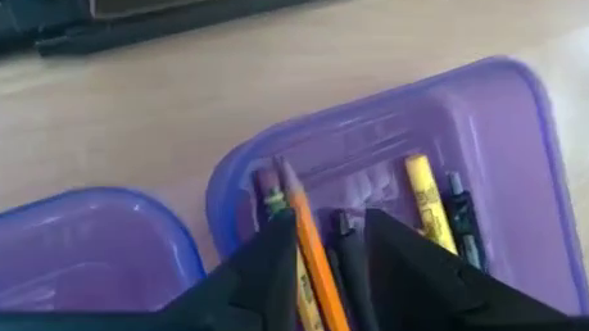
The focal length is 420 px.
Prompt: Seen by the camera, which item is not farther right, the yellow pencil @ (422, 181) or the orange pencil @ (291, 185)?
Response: the orange pencil

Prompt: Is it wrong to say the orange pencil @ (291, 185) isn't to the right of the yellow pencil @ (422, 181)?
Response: no

